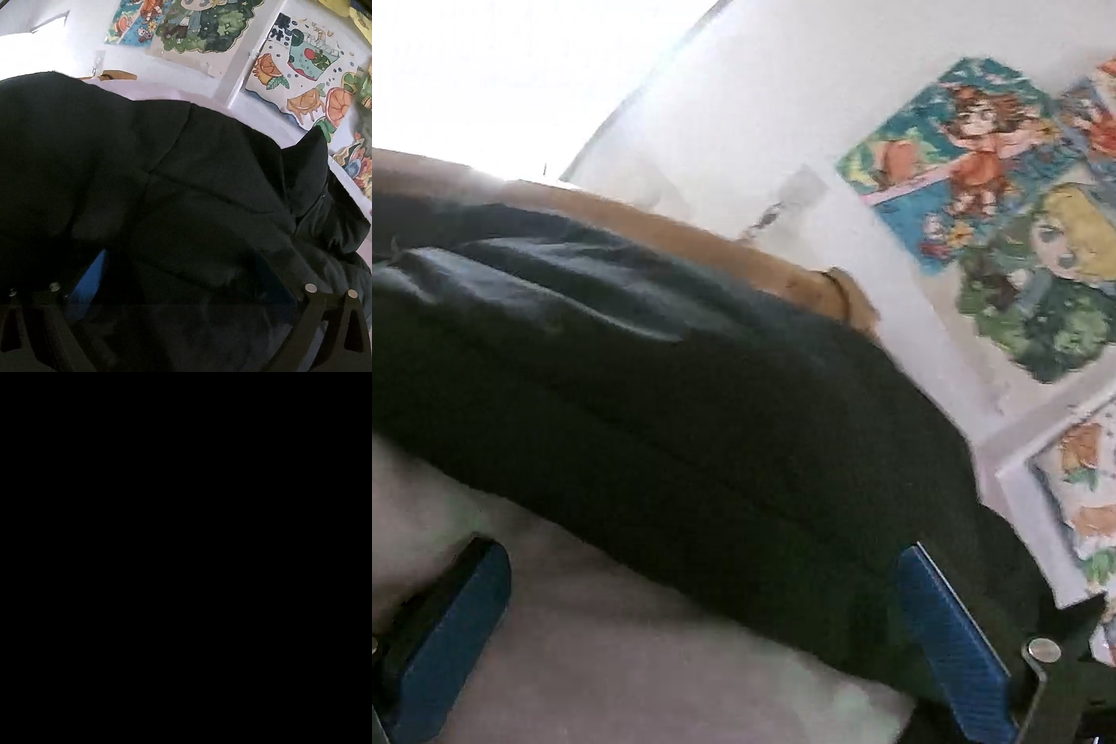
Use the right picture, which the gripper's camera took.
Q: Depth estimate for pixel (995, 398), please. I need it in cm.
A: Approximately 68.6 cm.
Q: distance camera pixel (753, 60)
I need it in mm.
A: About 778 mm from the camera.
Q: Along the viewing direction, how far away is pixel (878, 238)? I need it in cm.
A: 73.6 cm.
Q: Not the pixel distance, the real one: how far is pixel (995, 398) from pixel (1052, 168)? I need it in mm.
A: Best guess: 373 mm.
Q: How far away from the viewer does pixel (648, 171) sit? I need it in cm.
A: 92.8 cm, roughly.
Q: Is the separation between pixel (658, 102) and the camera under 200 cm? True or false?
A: True.
